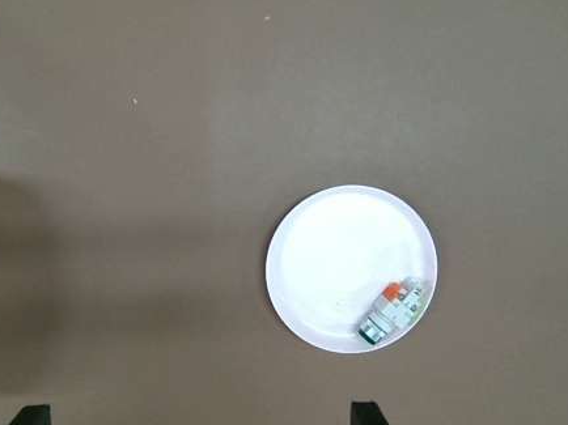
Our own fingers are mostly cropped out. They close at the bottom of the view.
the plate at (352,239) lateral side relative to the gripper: Right
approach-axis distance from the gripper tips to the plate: 0.397 m
